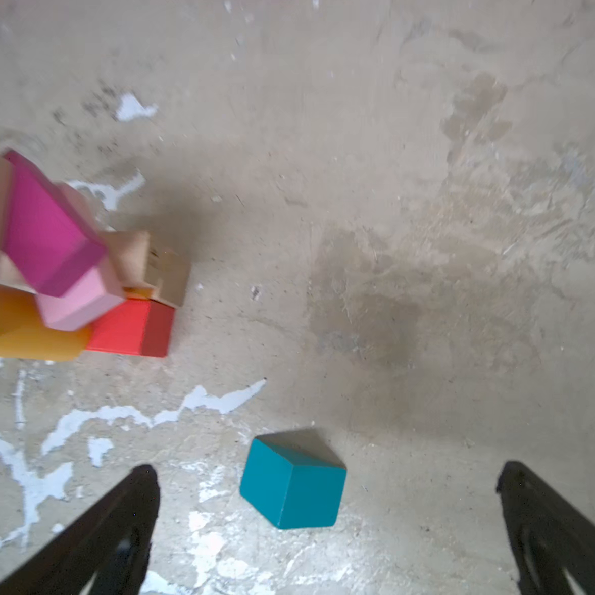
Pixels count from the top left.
> If this photo were flipped vertically, which side of the yellow block at (x=22, y=337) would the red block at (x=133, y=331) appear on, left or right?
Right.
> If the wrist camera rolled 180 degrees about its lens axis, on which side of the red block at (x=133, y=331) would the yellow block at (x=22, y=337) appear, left or right?
Right.
